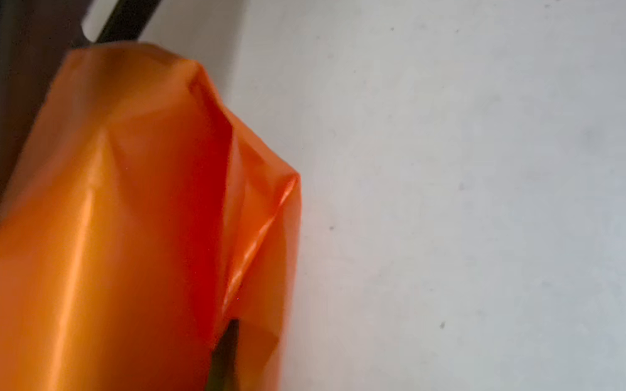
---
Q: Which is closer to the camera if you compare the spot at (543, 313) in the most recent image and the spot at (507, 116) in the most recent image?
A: The spot at (543, 313) in the most recent image.
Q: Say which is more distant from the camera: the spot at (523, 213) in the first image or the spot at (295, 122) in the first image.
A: The spot at (295, 122) in the first image.
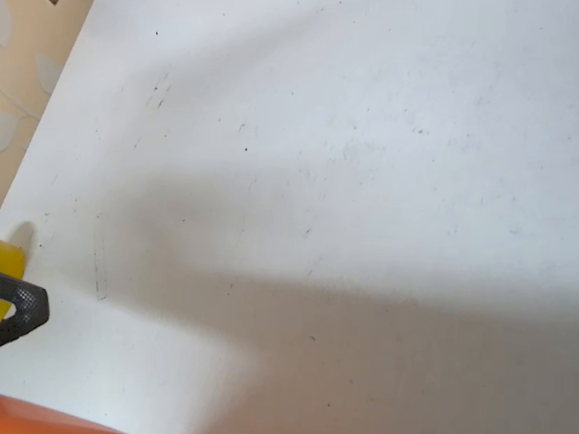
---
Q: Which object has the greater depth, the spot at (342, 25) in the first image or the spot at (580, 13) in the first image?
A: The spot at (342, 25) in the first image.
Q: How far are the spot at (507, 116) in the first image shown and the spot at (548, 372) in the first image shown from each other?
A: 68 mm.
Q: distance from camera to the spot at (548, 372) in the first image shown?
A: 111 mm.
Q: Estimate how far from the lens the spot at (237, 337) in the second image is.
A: 245 mm.
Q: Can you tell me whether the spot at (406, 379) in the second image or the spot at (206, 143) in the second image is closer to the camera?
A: The spot at (406, 379) in the second image.
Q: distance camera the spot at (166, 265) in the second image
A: 309 mm.
